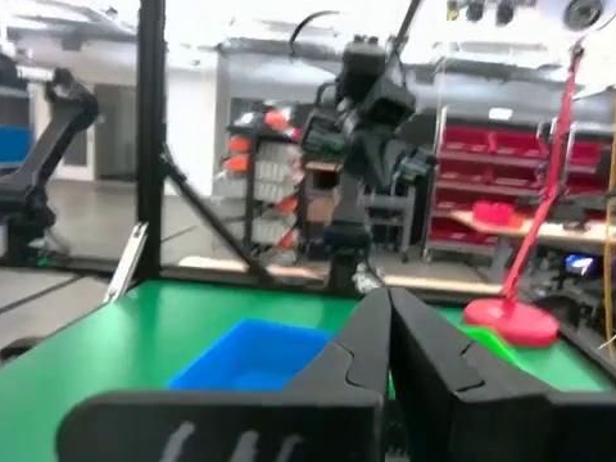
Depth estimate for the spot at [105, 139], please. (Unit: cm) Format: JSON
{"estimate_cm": 502.3}

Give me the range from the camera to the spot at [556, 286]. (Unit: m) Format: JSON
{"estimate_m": 3.322}

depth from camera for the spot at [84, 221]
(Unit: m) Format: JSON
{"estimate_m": 4.486}

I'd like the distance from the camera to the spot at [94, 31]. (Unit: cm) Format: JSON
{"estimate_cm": 478.6}

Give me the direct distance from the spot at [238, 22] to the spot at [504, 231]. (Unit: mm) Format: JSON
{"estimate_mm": 3875}

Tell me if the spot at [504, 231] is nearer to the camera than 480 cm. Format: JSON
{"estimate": true}

